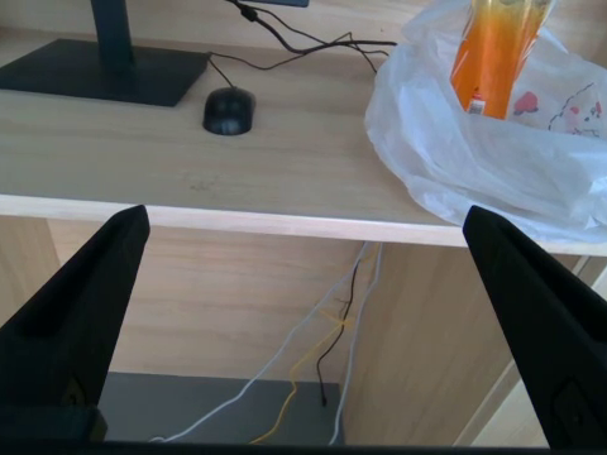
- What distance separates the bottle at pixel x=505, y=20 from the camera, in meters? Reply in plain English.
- The range from the camera to the bottle at pixel x=505, y=20 is 0.353 meters.
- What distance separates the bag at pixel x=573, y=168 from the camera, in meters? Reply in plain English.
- The range from the camera to the bag at pixel x=573, y=168 is 0.221 meters.
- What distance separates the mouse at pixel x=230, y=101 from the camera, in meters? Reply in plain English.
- The range from the camera to the mouse at pixel x=230, y=101 is 0.421 meters.
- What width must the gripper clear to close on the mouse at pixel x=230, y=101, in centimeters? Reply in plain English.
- From the image, the width of the mouse at pixel x=230, y=101 is estimated at 4.9 centimeters.
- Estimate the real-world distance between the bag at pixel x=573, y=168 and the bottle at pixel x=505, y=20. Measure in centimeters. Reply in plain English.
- Straight-line distance, the bag at pixel x=573, y=168 to the bottle at pixel x=505, y=20: 20.2 centimeters.
